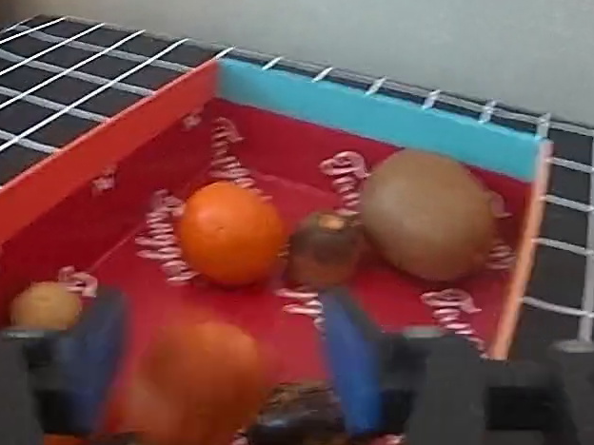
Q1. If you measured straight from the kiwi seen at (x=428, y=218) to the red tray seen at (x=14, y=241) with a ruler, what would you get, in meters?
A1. Best guess: 0.161 meters.

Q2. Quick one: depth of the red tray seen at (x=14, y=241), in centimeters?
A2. Roughly 25.0 centimeters.

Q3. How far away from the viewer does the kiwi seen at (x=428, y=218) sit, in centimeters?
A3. Somewhere near 27.6 centimeters.

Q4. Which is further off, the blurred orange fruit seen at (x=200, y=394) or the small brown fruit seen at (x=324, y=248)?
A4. The small brown fruit lies farther out.

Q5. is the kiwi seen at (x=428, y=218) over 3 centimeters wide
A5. yep

